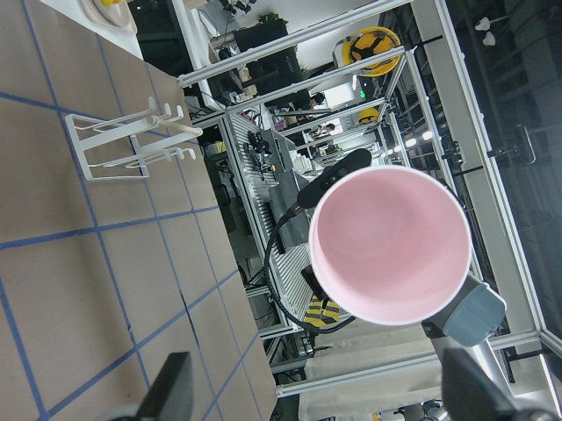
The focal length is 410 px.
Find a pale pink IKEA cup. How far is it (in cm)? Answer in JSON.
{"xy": [389, 236], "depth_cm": 32.7}
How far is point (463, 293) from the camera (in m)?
0.47
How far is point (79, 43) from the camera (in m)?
0.90
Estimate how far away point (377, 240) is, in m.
0.33
